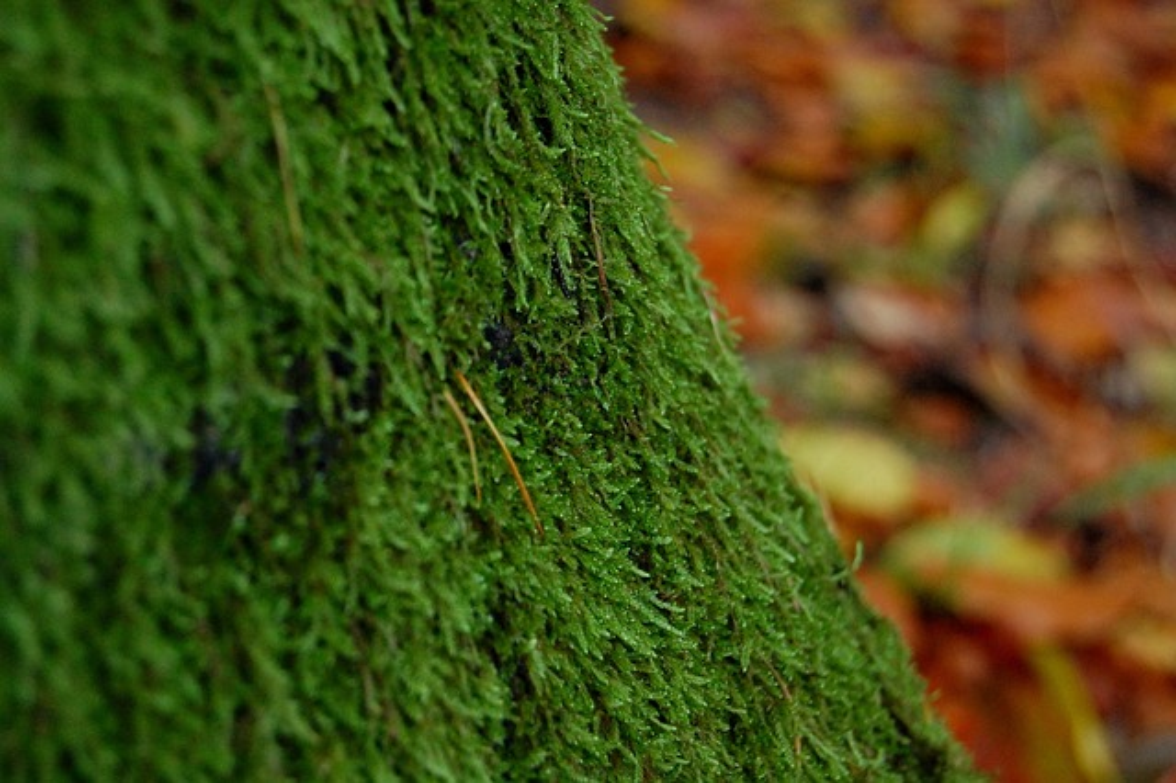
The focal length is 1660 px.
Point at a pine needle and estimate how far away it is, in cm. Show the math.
Position in the image: (504, 449)
Endpoints: (458, 372), (544, 532)
Size in pixels = sqrt((544 - 458)^2 + (532 - 372)^2) = 182 px
Physical size ≈ 4.2 cm
Distance from the camera = focal length * physical size / size in pixels = 1660 * 4.2 / 182 = 38.3 cm
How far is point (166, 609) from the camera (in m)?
0.32
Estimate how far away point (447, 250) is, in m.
0.37
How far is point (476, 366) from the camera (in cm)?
38.2
